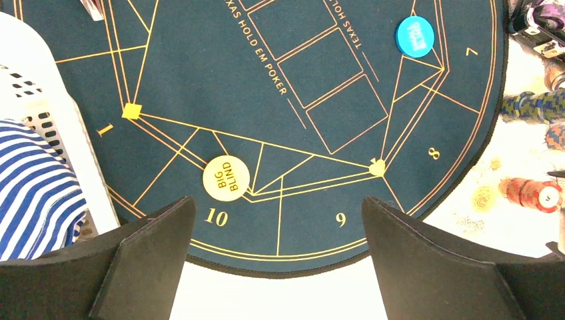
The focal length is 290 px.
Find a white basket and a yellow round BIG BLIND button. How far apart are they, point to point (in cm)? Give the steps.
White basket: pixel (36, 100), depth: about 27.8 cm
Yellow round BIG BLIND button: pixel (226, 171), depth: about 31.5 cm
Gap across the image: about 19.3 cm
Depth gap = 31.5 - 27.8 = 3.7 cm
Straight-line distance = sqrt(gap across the image^2 + depth gap^2) = sqrt(19.3^2 + 3.7^2) = 19.7 cm
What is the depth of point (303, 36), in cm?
33.1
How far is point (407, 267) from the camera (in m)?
0.096
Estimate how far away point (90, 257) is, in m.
0.069
